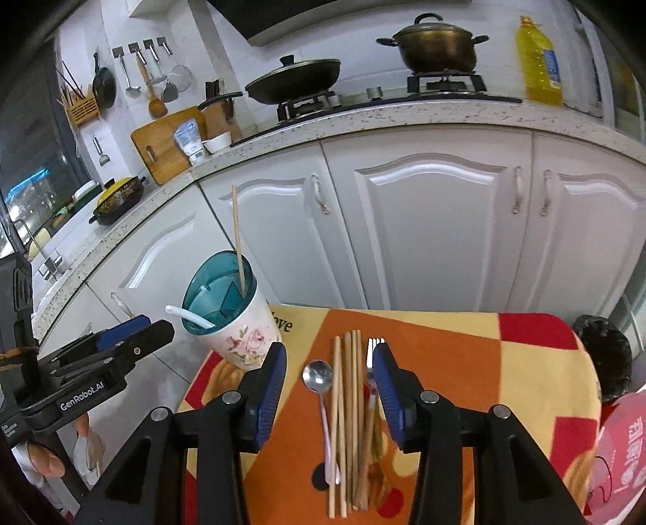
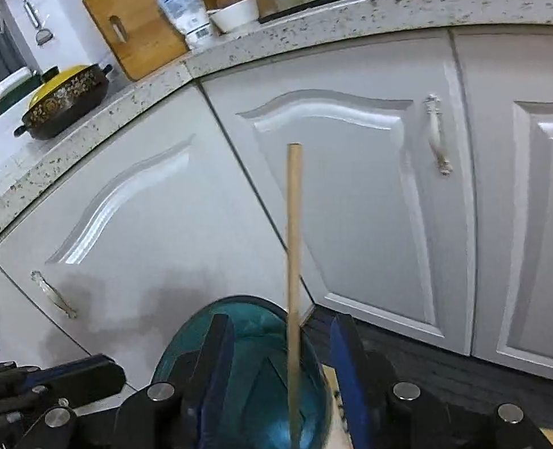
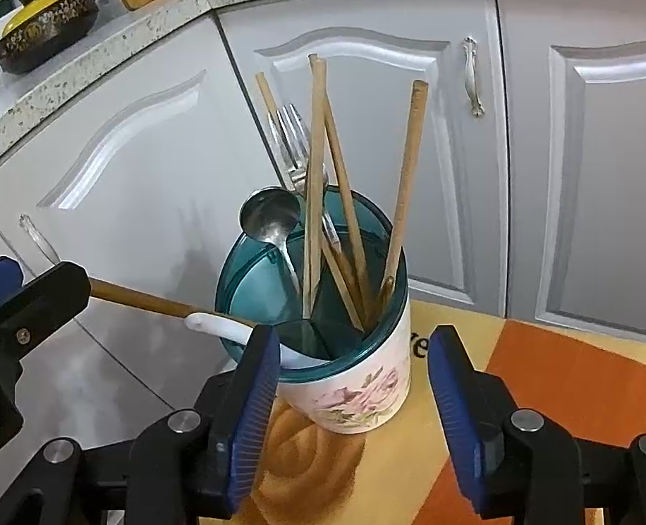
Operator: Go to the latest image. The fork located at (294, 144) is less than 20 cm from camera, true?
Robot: No
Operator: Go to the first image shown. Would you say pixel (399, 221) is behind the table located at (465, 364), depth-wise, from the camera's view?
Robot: Yes
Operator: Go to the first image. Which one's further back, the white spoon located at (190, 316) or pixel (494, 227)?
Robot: Pixel (494, 227)
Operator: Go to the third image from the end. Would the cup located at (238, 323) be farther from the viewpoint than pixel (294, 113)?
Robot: No
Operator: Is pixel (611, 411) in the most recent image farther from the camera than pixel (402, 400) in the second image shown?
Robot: Yes
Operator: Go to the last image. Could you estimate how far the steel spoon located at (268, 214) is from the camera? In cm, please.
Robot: Around 27.7 cm
